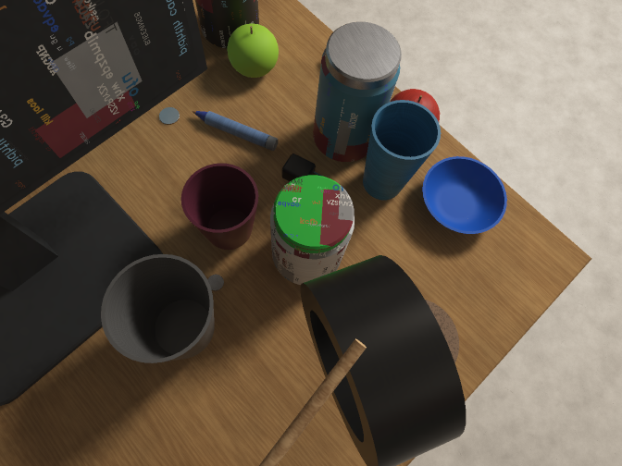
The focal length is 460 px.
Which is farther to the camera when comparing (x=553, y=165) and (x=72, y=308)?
(x=553, y=165)

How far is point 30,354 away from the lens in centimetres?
45.8

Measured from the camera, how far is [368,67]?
0.432 m

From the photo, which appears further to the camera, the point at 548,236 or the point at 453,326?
the point at 548,236

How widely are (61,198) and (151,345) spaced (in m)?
0.206

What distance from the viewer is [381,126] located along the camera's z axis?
48.9 cm

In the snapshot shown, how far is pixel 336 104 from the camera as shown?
18.35 inches

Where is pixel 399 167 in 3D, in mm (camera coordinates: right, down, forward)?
(88, -65, 461)

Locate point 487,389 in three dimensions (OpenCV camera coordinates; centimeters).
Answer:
(42.7, 37.9, 112.0)

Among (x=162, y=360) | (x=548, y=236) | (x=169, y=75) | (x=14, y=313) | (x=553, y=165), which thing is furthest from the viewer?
(x=553, y=165)

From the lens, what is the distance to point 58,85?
0.329 metres

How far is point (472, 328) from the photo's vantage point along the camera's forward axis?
1.654ft

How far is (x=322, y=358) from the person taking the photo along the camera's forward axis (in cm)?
29.9

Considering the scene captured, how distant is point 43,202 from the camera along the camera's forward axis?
1.689ft

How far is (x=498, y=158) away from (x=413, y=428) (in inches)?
50.40

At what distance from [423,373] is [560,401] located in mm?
1116

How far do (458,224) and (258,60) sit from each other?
0.309 m

